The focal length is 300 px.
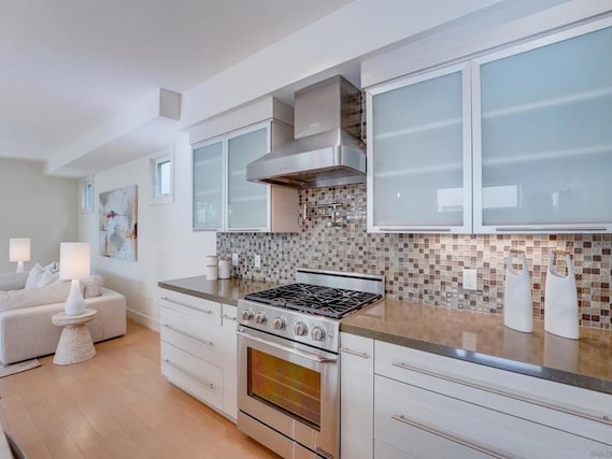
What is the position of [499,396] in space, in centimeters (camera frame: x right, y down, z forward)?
(73, 63, 115)

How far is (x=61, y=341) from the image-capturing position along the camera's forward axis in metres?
3.13

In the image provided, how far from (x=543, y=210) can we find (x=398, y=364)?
94 cm

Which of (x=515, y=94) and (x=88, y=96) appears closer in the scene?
(x=515, y=94)

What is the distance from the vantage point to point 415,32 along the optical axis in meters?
1.55

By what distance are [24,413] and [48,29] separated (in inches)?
109

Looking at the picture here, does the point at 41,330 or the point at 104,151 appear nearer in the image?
the point at 41,330

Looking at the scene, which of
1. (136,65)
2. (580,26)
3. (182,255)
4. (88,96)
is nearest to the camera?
(580,26)

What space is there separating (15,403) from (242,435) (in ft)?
6.33

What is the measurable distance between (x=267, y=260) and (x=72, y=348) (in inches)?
92.4

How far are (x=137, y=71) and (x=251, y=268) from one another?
1.94m

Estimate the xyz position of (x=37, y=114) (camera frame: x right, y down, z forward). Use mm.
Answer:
(-3067, -1312, 3372)

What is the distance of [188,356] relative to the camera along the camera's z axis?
2401 millimetres

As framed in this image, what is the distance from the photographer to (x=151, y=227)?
4170mm

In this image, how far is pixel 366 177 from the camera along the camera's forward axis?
6.60 feet

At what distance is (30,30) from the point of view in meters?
1.95

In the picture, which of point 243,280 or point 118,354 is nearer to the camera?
point 243,280

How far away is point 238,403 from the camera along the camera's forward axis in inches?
78.4

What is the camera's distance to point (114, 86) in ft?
8.94

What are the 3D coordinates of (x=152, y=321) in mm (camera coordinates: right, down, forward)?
(-2154, 1291, 4171)

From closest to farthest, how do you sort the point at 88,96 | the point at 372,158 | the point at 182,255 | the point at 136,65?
the point at 372,158
the point at 136,65
the point at 88,96
the point at 182,255

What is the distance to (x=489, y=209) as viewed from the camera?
147 cm

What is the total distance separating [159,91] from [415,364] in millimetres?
3005
